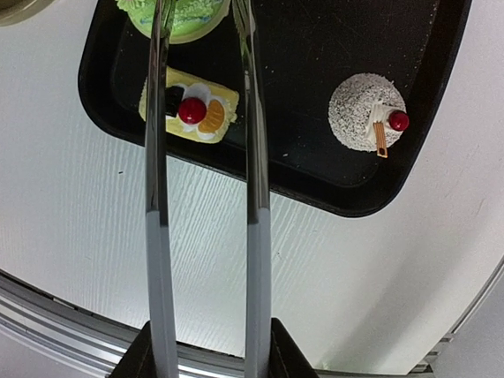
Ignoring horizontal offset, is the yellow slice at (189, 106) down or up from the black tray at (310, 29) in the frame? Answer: Down
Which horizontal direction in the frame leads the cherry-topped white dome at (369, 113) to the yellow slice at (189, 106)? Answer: Left
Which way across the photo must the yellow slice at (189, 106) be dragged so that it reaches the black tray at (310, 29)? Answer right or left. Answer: Right
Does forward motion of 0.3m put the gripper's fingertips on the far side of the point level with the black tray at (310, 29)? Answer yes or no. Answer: Yes
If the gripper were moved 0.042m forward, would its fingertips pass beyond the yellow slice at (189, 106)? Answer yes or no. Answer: No
